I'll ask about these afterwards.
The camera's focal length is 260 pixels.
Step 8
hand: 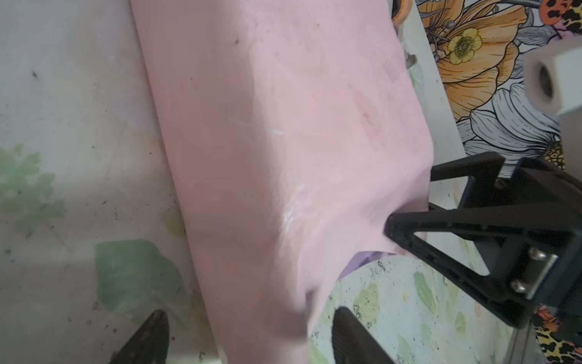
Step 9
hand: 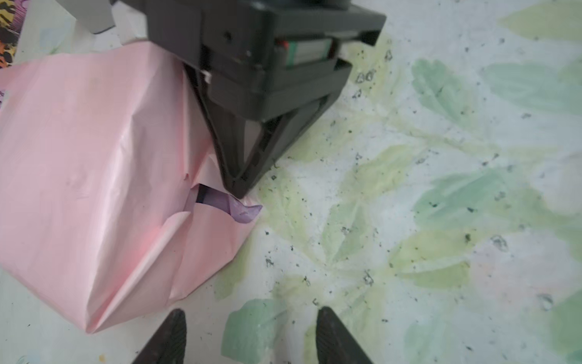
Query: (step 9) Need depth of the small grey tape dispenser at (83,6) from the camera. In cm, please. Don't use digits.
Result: twenty-five centimetres
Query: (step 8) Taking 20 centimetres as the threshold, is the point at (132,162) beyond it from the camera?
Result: no
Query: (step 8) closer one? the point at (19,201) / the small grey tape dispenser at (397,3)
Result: the point at (19,201)
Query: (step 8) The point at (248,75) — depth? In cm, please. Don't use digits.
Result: eight centimetres
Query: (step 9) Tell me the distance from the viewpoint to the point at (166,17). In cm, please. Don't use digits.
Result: seven centimetres
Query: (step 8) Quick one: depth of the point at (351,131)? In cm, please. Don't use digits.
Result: eleven centimetres
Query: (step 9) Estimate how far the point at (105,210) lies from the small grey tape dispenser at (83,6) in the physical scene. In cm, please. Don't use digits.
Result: twenty-eight centimetres
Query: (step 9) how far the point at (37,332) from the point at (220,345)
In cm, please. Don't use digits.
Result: twenty-one centimetres
